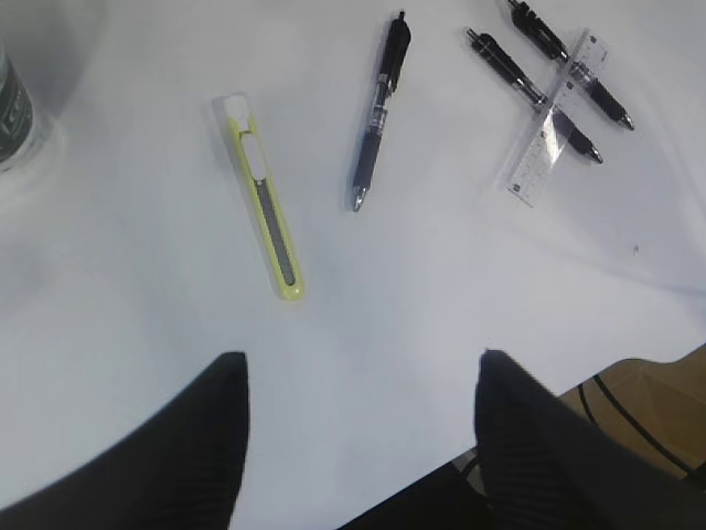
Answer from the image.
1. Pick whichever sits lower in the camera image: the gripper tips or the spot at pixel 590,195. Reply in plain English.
The gripper tips are lower in the camera image.
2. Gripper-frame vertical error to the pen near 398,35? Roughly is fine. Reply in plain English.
Nudge it 0.07 m up.
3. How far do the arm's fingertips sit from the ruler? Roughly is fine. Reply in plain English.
I'd put it at 0.33 m.
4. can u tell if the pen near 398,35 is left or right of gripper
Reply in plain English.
I'd say right.
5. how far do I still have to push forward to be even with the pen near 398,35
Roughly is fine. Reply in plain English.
0.30 m or so.
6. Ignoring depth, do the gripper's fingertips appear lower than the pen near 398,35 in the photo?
Yes.
